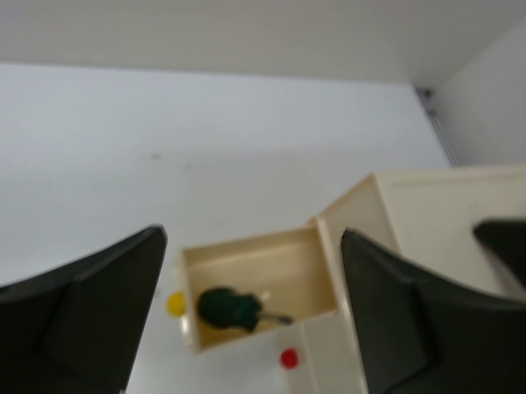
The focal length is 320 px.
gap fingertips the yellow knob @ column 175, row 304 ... 12.1 cm
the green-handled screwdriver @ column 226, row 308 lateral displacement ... left 1.9 cm
